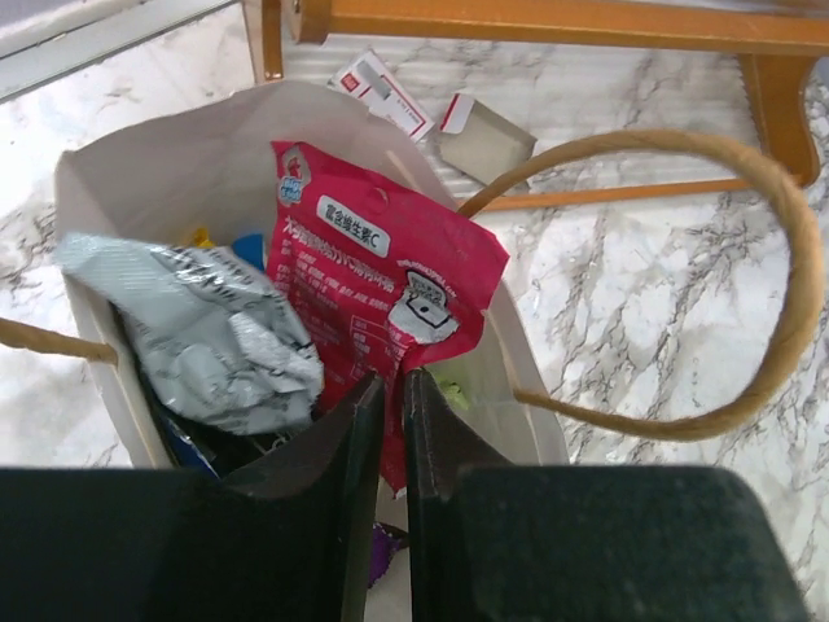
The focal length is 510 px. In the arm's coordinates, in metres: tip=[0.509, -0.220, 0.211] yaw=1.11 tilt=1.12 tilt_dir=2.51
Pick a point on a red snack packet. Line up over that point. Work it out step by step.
Red snack packet: at (377, 274)
Where the gripper would land: (390, 382)
Error right in the picture ≈ -0.005 m
Error up in the picture ≈ 0.033 m
Picture right, in the arm's axes = (cos(yaw), sin(yaw)) = (cos(1.11), sin(1.11)) = (0.445, 0.896)
Picture up, in the arm's axes = (-sin(yaw), cos(yaw)) = (-0.896, 0.445)
Move = error right × picture right + error up × picture up = -0.005 × (0.445, 0.896) + 0.033 × (-0.896, 0.445) = (-0.032, 0.010) m
Goal = tip + move = (0.509, -0.220) + (-0.032, 0.010) = (0.477, -0.210) m
Distance to move = √((-0.032)² + 0.010²) = 0.034 m
Lined up already (within 0.02 m)? 0.034 ≥ 0.02, so no
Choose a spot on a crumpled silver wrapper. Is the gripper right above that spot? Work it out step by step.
Crumpled silver wrapper: at (207, 338)
Where the gripper would land: (390, 382)
Error right in the picture ≈ -0.052 m
Error up in the picture ≈ 0.010 m
Picture right, in the arm's axes = (cos(yaw), sin(yaw)) = (cos(1.11), sin(1.11)) = (0.445, 0.896)
Picture up, in the arm's axes = (-sin(yaw), cos(yaw)) = (-0.896, 0.445)
Move = error right × picture right + error up × picture up = -0.052 × (0.445, 0.896) + 0.010 × (-0.896, 0.445) = (-0.032, -0.042) m
Goal = tip + move = (0.509, -0.220) + (-0.032, -0.042) = (0.477, -0.262) m
Distance to move = √((-0.032)² + (-0.042)²) = 0.053 m
Lined up (within 0.02 m)? 0.053 ≥ 0.02, so no
